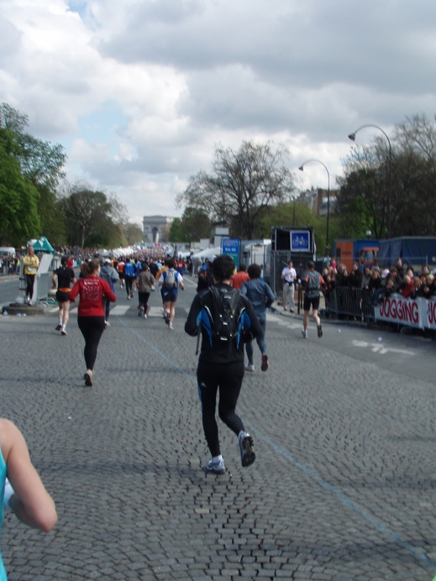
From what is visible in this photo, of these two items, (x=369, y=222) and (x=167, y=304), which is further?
(x=369, y=222)

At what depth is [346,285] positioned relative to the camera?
24.7 meters

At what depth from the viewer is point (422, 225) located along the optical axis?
61.5m

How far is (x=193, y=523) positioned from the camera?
5102 mm

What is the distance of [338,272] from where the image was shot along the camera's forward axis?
2595 centimetres

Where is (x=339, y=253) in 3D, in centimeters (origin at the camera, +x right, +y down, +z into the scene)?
(754, -231, 4667)

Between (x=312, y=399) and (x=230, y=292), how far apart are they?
4.23m

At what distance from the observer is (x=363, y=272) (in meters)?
25.6

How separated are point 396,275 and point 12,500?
20054 millimetres

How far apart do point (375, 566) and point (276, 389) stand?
6475 mm

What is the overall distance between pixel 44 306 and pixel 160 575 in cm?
2342

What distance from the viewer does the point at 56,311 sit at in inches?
1021

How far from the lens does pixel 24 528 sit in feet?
16.5

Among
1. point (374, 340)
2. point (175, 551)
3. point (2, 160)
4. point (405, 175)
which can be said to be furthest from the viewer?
point (2, 160)

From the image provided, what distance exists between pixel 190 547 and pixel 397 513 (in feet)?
5.44

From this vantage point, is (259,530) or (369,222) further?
(369,222)

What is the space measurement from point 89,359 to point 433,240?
28.2 m

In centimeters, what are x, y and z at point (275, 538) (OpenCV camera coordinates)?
(37, 159, 480)

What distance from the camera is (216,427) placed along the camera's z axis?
20.9 ft

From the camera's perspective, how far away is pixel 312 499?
18.6ft

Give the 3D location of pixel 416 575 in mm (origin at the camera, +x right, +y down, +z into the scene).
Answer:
(1130, 1627, 4231)

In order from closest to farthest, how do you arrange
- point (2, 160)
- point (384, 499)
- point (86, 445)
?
1. point (384, 499)
2. point (86, 445)
3. point (2, 160)
